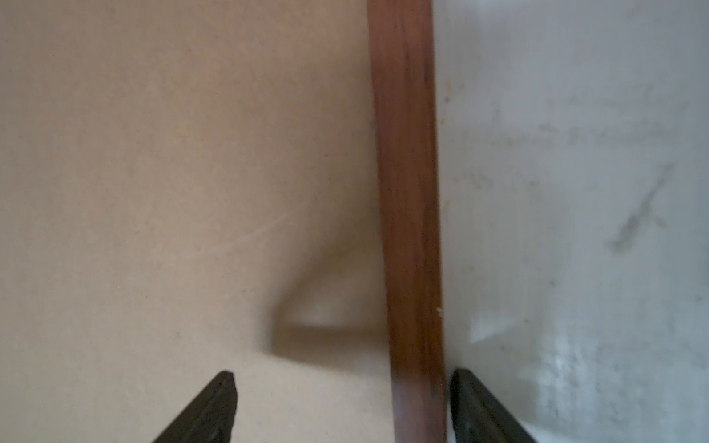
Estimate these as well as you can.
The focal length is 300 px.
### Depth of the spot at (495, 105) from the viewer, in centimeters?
8.0 cm

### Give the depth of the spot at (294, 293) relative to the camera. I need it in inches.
4.2 in

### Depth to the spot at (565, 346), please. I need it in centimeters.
8.7 cm

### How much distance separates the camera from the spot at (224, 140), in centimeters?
10.0 cm

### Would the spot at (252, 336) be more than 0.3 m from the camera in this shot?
No

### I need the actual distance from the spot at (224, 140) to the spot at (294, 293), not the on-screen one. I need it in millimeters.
56 mm

